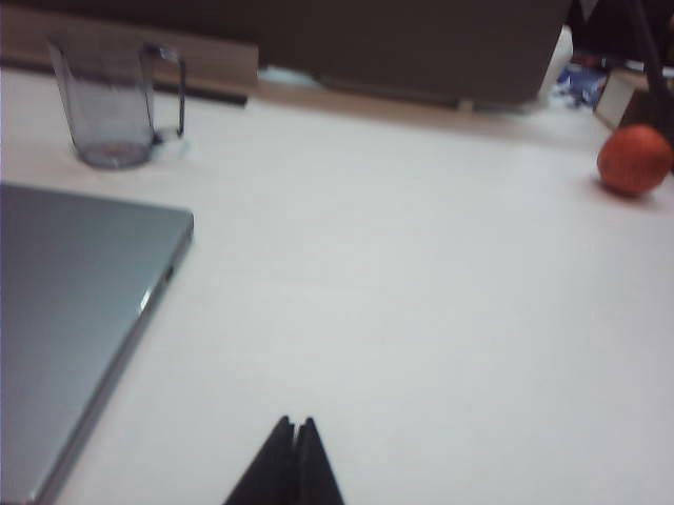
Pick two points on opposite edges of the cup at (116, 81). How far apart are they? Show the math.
Real size ≈ 12.0 cm
Edge pixels: (116, 35), (116, 167)
Apparent size = 167 - 35 = 132 px
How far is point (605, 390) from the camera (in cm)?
30.7
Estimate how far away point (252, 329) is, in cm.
30.5
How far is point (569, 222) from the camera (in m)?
0.497
